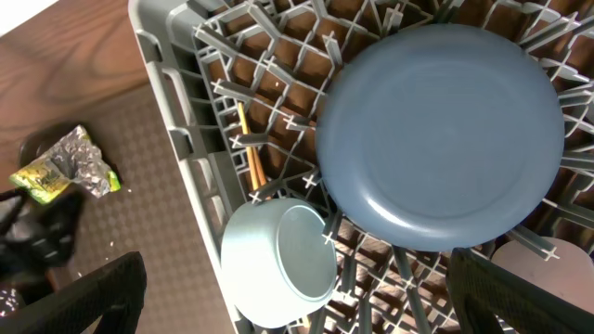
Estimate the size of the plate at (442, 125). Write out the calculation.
Physical size ≈ 17.9 cm
Edges: (440, 24), (440, 250)
Apparent size = 250 - 24 = 226 px
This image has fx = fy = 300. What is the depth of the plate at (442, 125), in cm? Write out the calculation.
Distance from the camera = focal length × physical size / apparent size = 300 × 17.9 / 226 = 23.8 cm
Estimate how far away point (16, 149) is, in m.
0.450
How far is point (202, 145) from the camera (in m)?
0.311
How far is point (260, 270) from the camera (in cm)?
23.1
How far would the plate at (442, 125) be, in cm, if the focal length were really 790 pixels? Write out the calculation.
Distance from the camera = focal length × physical size / apparent size = 790 × 17.9 / 226 = 62.6 cm
